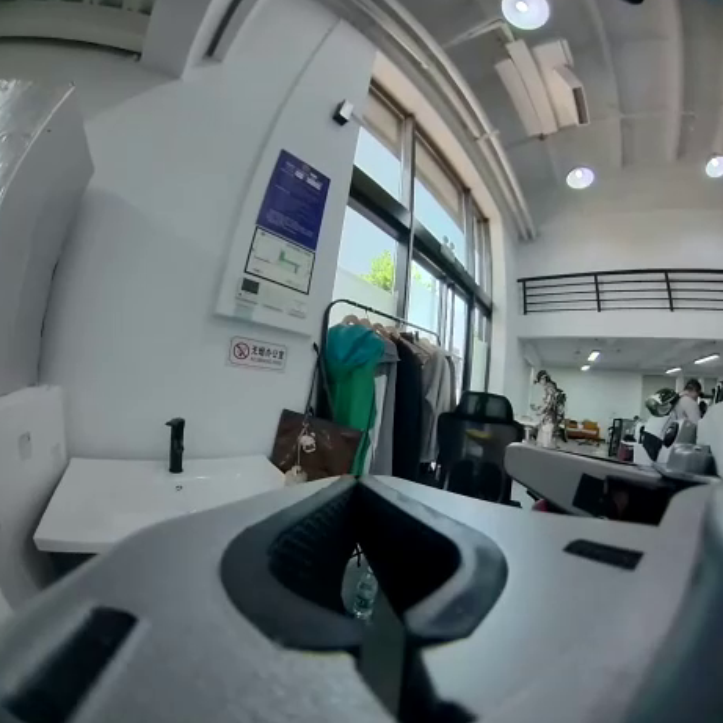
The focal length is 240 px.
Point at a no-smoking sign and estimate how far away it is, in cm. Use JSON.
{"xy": [247, 352], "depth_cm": 88.8}
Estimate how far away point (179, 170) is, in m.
0.627
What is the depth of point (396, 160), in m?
2.085
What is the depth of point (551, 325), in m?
3.588
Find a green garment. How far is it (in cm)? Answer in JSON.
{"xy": [355, 350], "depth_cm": 110.3}
